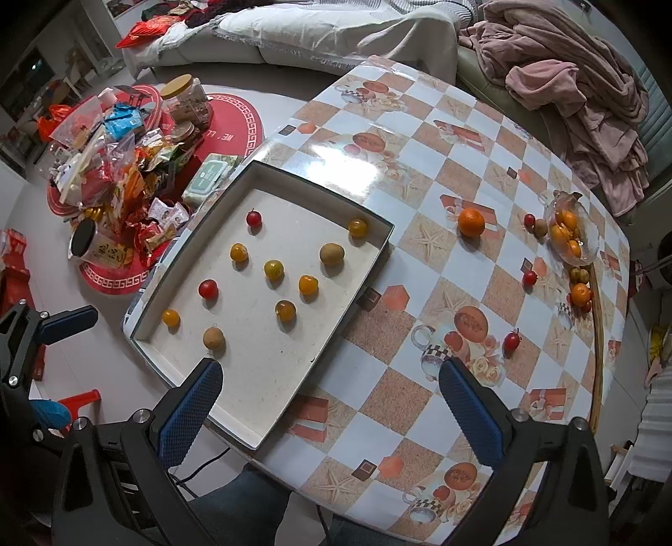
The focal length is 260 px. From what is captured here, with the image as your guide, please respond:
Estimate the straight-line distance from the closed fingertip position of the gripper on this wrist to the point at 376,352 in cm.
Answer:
16.5

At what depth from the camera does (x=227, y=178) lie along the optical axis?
347 millimetres

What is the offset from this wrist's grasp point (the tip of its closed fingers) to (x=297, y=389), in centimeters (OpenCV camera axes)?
(-3.3, 6.7, 11.4)

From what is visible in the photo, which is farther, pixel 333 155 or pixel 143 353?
pixel 333 155

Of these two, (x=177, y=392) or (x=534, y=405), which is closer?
(x=177, y=392)

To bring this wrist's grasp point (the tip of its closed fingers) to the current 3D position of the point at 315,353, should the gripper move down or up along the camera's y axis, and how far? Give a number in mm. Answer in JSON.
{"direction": "down", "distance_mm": 36}

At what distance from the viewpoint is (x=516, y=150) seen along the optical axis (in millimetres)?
349

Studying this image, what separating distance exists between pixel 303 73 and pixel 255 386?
1657 mm

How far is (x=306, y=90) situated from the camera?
1.11 metres

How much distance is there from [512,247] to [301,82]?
1.45 m

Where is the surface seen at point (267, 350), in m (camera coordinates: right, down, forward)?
(-0.069, 0.072, 0.278)

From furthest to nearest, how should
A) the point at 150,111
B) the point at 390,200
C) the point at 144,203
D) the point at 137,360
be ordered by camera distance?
the point at 137,360 > the point at 150,111 > the point at 144,203 > the point at 390,200

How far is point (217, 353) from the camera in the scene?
27.7 cm

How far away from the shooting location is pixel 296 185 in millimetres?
316

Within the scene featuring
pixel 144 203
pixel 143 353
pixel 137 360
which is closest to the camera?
pixel 143 353

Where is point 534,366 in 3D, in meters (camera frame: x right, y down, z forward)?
(0.286, 0.112, 0.264)

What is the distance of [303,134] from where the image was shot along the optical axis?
1.183ft

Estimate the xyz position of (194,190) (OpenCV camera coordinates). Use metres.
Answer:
(-0.305, -0.218, 0.497)

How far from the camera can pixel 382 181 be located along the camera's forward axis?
1.096 ft

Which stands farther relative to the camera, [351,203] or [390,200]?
[390,200]

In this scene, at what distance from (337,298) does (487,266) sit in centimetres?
20.7

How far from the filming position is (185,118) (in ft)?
1.82

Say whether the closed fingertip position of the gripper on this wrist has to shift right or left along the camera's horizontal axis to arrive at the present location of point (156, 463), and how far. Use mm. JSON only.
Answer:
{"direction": "left", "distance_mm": 49}

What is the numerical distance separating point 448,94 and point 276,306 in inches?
20.68

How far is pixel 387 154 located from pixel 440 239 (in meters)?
0.15

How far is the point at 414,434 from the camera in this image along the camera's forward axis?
0.838 feet

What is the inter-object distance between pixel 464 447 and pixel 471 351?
0.13m
